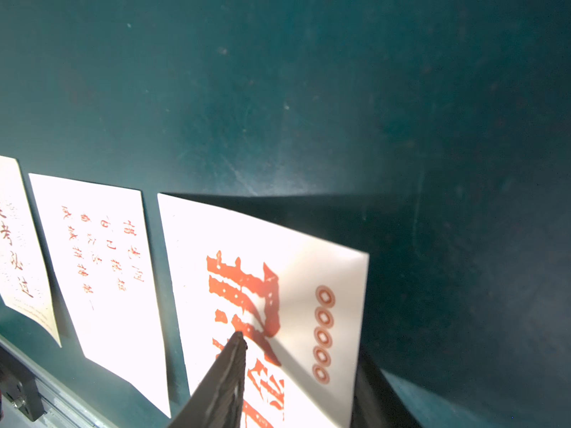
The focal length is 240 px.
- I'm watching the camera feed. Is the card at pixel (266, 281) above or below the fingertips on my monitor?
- above
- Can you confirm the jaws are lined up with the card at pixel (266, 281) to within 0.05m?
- yes
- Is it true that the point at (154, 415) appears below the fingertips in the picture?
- yes
